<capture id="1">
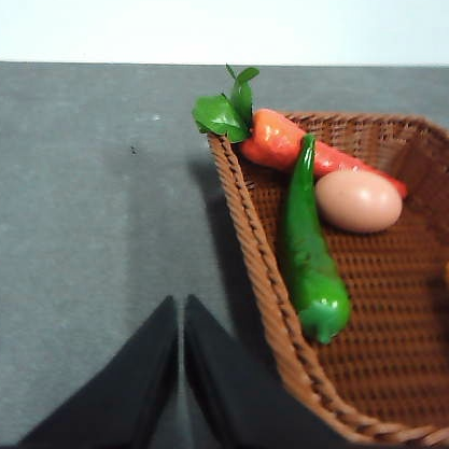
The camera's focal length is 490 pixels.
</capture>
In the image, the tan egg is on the right.
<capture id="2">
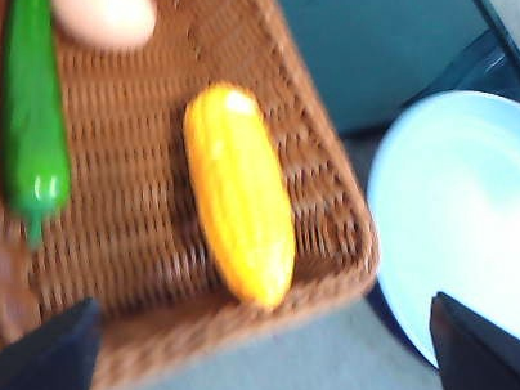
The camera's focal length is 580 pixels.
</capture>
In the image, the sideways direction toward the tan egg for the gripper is left.
